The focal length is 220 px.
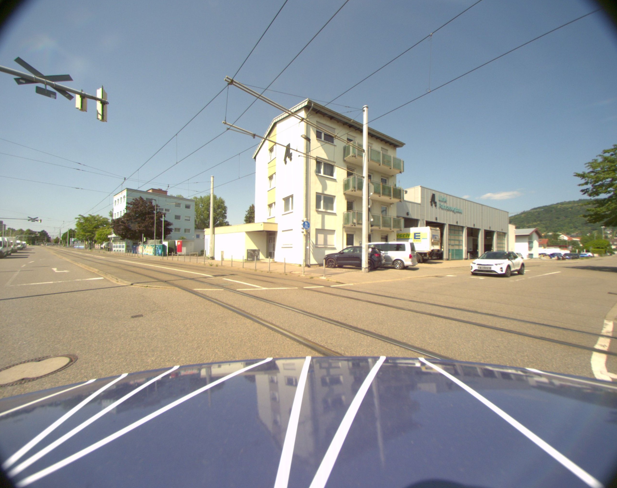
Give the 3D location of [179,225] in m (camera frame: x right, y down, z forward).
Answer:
(-33.82, -4.97, 57.88)

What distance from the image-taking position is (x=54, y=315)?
5.41 meters

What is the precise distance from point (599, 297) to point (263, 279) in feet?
44.1

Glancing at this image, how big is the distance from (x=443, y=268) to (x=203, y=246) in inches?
980

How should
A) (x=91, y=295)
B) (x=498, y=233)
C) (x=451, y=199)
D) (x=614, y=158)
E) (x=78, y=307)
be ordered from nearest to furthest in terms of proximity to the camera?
(x=78, y=307), (x=91, y=295), (x=614, y=158), (x=451, y=199), (x=498, y=233)

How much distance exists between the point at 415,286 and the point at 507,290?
357 centimetres

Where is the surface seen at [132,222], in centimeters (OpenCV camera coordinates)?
(-3359, -401, 4212)

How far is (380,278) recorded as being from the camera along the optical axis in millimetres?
11952

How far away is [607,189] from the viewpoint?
55.5 feet

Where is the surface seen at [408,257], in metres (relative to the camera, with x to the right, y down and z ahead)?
(6.75, 0.90, 14.66)

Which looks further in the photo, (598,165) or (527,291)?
(598,165)

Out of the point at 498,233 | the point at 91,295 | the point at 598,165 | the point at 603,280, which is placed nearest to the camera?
the point at 91,295

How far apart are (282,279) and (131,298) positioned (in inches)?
245

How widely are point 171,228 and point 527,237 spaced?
75956mm

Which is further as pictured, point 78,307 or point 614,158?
point 614,158

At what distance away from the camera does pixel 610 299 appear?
25.0 ft

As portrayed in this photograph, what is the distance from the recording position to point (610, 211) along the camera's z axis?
1675 centimetres

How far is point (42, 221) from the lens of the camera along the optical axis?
1651 inches

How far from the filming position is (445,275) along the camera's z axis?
1410 centimetres

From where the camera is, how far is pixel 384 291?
28.3ft

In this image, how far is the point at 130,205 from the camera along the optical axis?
164 ft

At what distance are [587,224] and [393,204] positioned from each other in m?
15.9
